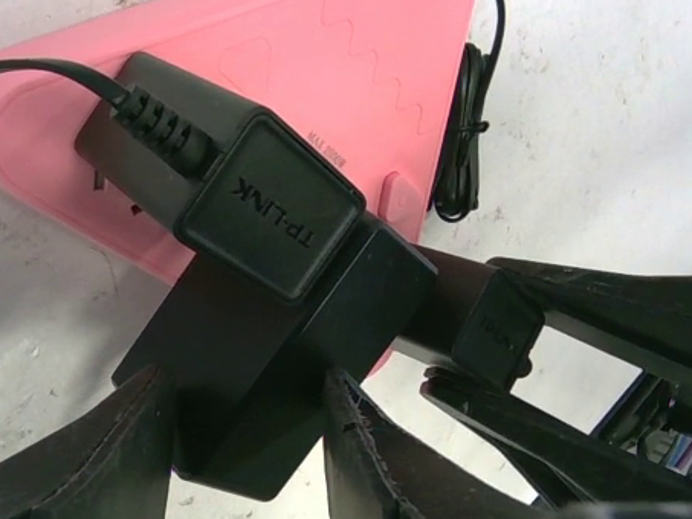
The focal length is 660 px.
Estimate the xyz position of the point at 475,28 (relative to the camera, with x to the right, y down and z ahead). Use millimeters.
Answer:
(50, -90, 271)

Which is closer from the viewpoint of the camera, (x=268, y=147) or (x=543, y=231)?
(x=268, y=147)

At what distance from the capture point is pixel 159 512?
0.122m

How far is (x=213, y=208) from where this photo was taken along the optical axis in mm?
113

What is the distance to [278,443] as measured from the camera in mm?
147

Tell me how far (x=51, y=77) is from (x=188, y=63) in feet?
0.098

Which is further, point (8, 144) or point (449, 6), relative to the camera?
point (449, 6)

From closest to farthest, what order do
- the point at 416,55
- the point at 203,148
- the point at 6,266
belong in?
1. the point at 203,148
2. the point at 6,266
3. the point at 416,55

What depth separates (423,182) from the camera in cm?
20.2

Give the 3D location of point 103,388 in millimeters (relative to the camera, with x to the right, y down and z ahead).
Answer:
(-73, 39, 190)

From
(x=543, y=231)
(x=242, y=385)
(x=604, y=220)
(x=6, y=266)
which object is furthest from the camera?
(x=604, y=220)

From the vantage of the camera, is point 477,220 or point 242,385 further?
point 477,220

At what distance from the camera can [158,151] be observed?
117 millimetres

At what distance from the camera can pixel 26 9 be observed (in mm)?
153

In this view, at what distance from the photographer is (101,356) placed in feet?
0.613

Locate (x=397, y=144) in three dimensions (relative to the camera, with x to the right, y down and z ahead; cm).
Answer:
(1.4, -3.2, 19.1)

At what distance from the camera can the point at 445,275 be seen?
0.172 meters

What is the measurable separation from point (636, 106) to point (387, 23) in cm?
25.3

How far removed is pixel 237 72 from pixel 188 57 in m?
0.013

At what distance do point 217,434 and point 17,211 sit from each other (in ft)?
0.259

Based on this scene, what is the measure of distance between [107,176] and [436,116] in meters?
0.100

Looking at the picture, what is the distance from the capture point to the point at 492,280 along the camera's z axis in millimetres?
167

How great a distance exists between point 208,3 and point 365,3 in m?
0.040
